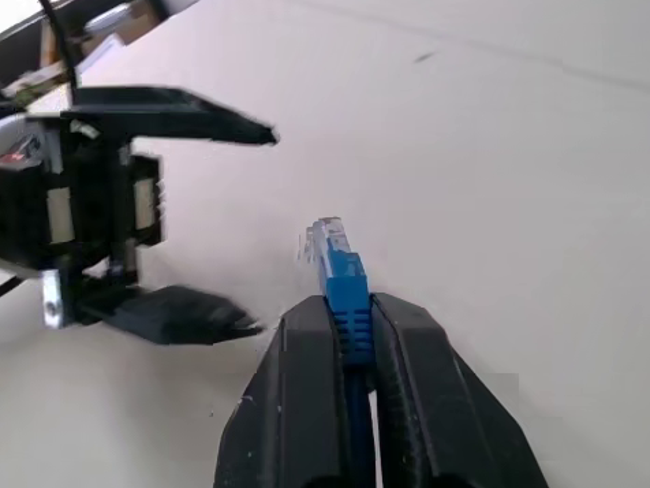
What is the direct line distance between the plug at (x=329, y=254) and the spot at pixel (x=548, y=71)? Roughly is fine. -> roughly 25 centimetres
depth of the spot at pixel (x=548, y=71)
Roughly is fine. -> roughly 30 centimetres
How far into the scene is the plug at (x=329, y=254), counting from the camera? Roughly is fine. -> roughly 10 centimetres
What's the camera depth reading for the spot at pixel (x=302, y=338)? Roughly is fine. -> roughly 8 centimetres
